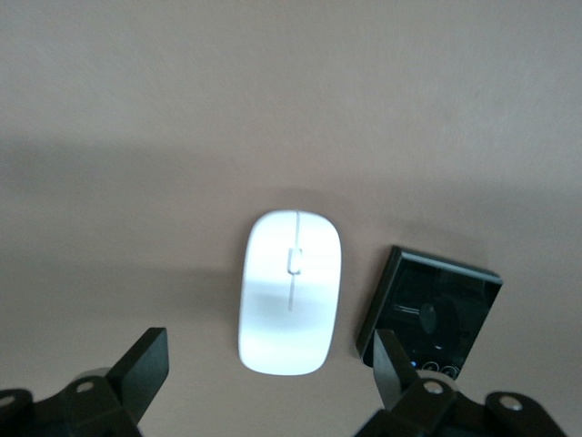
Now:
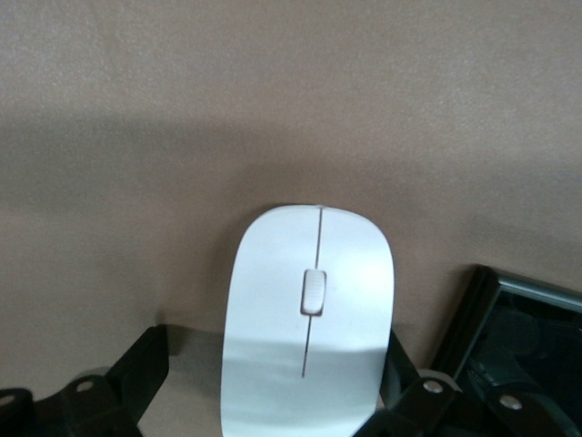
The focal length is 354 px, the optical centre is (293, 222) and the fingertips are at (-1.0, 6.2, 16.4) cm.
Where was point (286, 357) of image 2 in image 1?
[280, 299]
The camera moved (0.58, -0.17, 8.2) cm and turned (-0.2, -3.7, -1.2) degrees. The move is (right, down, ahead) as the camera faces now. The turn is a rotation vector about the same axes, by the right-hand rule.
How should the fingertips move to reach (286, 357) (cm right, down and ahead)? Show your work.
Match in image 1: (280, 299)
Lens distortion: small
Without the rotation = (280, 299) rotated by (0.2, 3.7, 1.2) degrees = (301, 298)
Disparity in y = 298 - 357 = -59 px
Pixels from centre = 298 - 222 = 76 px
Depth = (focal length × move down - pixels from centre × move ahead) / disparity = (354 × (-0.17) - 76 × 8.2) / (-59) = (-60.18 - 623.2) / (-59) = -683.38 / (-59) = 11.6 cm
Right of the camera = (x - centre x) × depth / focal length = (286 - 293) × 11.6 / 354 = -0.2 cm
Down from the camera = (y - centre y) × depth / focal length = (357 - 222) × 11.6 / 354 = 4.4 cm
From the fingertips = (right, down, depth) - fingertips = (-0.2, 4.4, 11.6) - (-1.0, 6.2, 16.4) = (0.8, -1.8, -4.8) cm
Between the fingers? no
